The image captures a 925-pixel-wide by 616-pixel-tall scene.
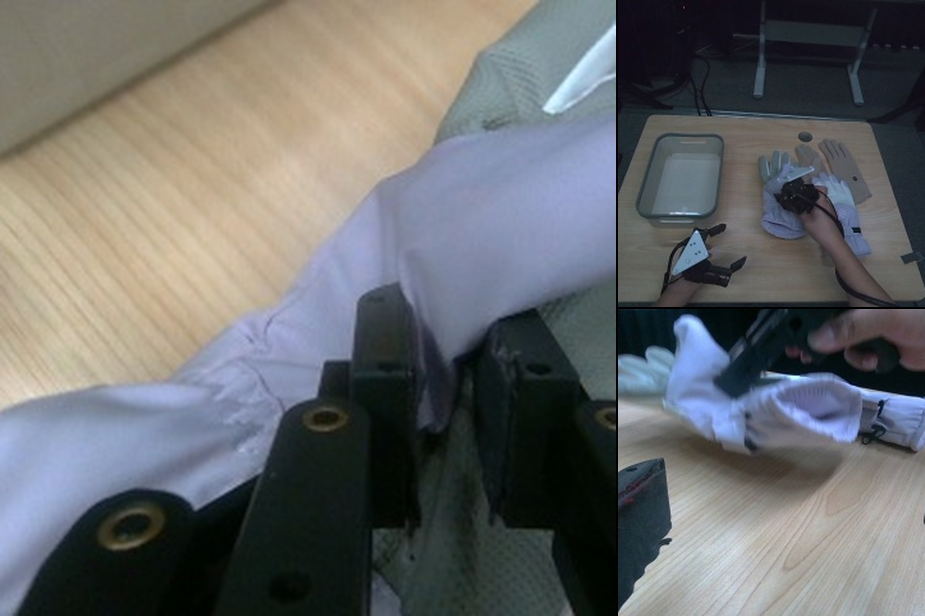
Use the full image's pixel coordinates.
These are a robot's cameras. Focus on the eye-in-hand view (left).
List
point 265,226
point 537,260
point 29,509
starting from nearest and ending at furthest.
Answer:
point 537,260 < point 29,509 < point 265,226

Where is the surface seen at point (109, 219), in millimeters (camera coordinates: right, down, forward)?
(-68, -31, 202)

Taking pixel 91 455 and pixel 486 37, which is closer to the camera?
pixel 91 455

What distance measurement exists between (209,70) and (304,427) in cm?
19.4

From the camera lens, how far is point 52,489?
15.8 centimetres

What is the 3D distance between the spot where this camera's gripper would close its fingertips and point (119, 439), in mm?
102

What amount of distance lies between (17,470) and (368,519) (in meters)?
0.136

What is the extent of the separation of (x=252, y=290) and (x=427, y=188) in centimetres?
9.5

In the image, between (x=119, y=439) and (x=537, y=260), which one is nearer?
(x=537, y=260)

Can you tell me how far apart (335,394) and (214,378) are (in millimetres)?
98

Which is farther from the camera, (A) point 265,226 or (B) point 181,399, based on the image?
(A) point 265,226

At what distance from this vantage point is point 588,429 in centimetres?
6.5

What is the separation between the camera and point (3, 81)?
0.189m

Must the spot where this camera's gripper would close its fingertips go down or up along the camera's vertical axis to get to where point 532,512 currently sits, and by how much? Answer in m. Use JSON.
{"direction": "down", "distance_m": 0.022}

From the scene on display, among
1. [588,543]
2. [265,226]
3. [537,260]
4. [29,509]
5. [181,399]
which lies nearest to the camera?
[588,543]

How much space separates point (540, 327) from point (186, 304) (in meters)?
0.128

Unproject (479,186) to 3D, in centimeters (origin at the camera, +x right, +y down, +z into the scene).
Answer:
(2.9, -2.1, 9.3)

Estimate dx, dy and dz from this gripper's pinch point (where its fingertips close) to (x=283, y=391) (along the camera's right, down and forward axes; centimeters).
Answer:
(-3.1, 1.6, 5.6)

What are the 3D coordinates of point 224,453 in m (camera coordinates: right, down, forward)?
(-0.024, 0.042, 0.166)

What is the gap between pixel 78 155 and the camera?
0.699 feet

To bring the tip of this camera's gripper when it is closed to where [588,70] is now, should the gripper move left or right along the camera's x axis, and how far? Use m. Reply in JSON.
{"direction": "right", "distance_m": 0.053}

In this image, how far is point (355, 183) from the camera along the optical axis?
20.4 centimetres

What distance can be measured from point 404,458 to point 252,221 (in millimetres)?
136

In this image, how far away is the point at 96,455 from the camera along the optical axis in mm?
165

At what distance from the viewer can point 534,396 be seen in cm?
7.3

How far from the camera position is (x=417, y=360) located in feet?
0.290

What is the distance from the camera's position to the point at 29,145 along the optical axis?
215mm
